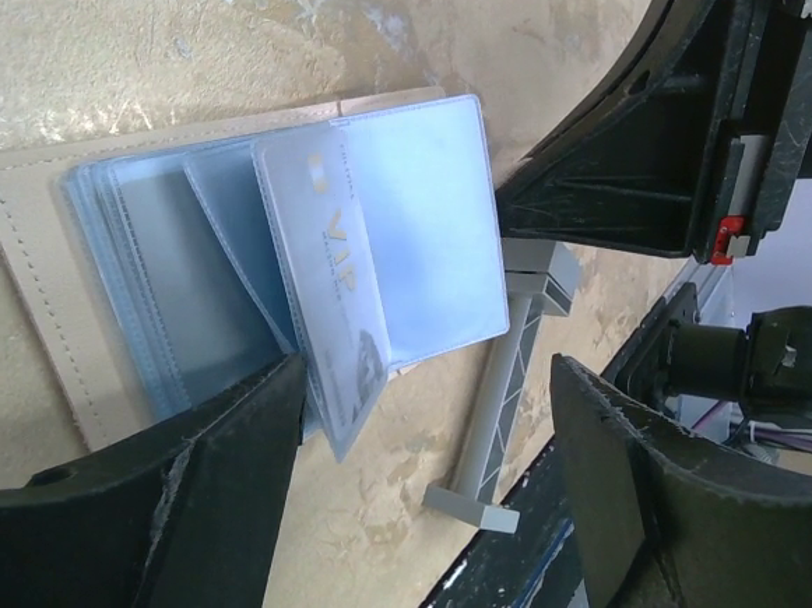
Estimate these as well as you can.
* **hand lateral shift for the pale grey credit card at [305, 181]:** left by 3.3 cm
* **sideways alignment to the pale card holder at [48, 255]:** left by 8.7 cm
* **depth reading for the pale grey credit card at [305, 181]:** 15.0 cm
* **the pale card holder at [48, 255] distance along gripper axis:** 0.7 cm
